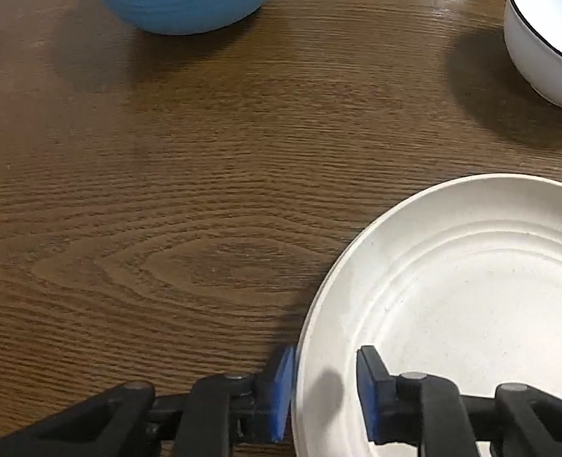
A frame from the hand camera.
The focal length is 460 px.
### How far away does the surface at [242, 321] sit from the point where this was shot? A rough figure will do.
20 cm

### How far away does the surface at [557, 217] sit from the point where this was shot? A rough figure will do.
19 cm

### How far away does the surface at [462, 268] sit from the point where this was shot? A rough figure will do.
19 cm

